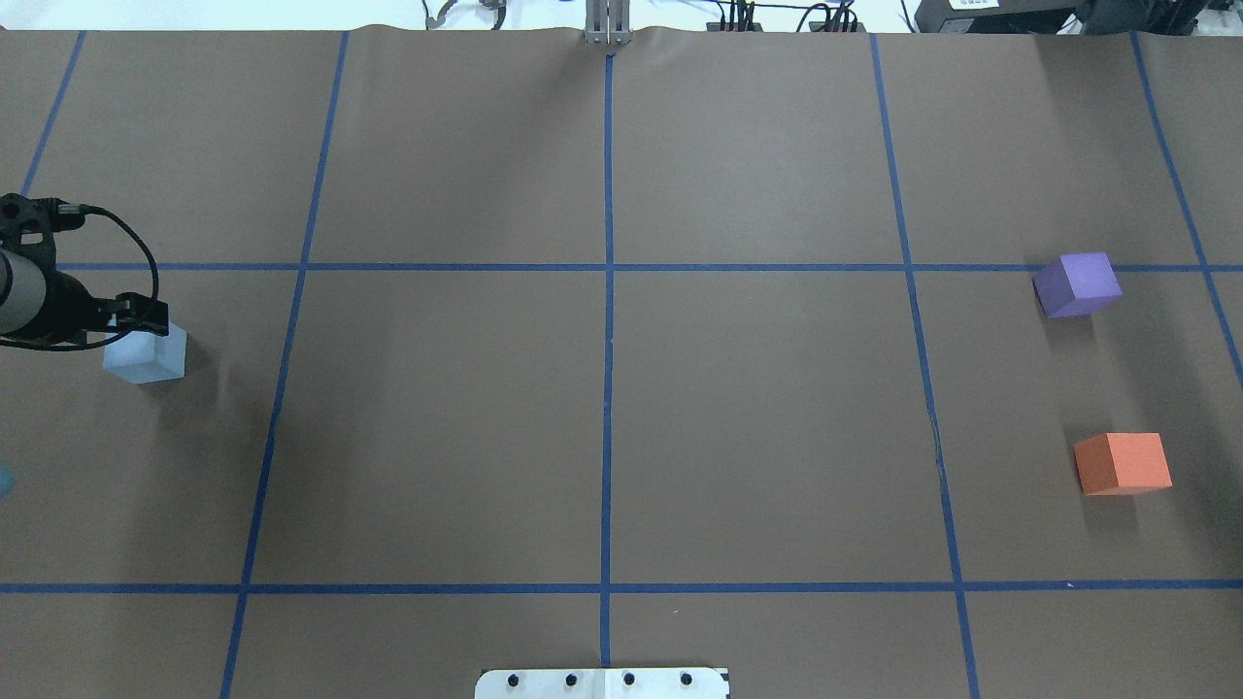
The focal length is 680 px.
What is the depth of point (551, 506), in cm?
79.0
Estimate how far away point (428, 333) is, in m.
0.86
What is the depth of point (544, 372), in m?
0.85
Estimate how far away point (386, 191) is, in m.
0.94
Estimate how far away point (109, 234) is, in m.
0.90
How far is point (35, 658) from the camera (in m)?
0.72
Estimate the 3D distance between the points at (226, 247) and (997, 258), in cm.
102.7
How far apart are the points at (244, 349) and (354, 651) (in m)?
0.40
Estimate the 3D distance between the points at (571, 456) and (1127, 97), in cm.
98.1
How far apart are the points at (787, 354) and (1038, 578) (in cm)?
37.5
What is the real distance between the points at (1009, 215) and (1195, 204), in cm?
26.3
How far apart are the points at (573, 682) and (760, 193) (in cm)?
65.6
